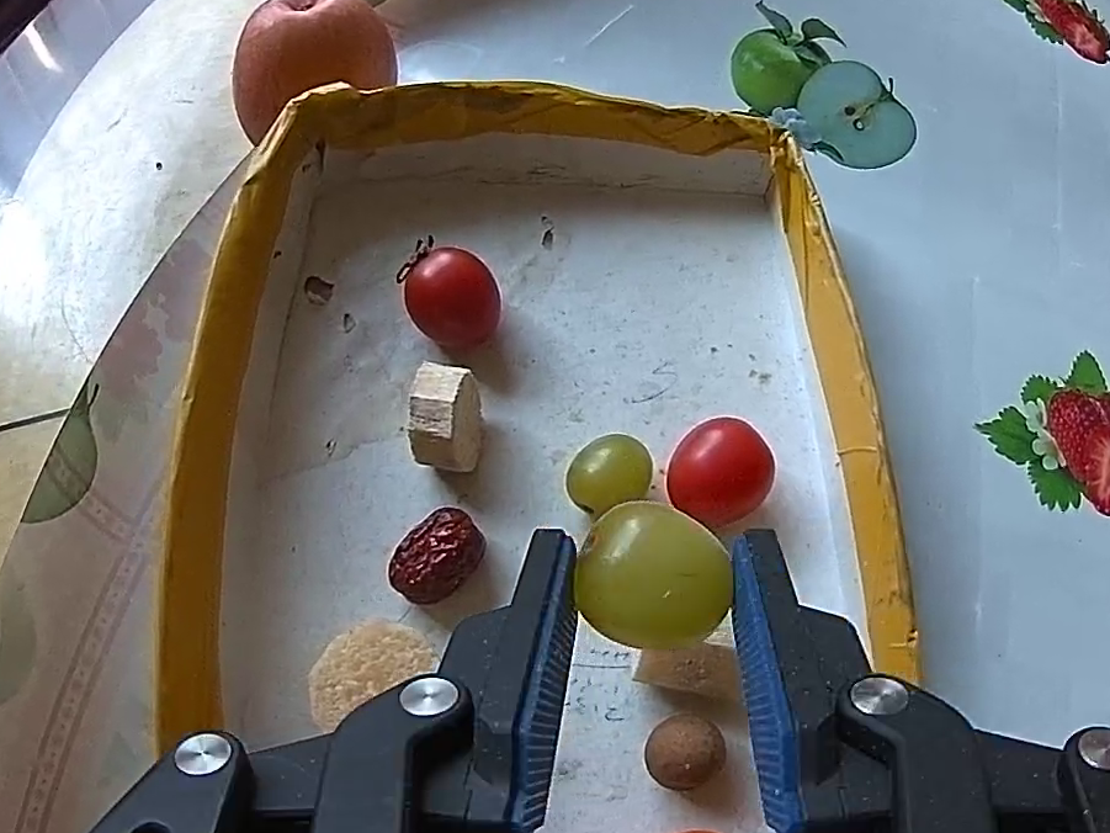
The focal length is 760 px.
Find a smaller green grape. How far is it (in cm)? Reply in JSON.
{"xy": [610, 473], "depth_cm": 21.4}
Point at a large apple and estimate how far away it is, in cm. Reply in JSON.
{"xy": [322, 33], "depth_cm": 24.1}
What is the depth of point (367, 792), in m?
0.063
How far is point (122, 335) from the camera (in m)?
0.210
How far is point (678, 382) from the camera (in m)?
0.254
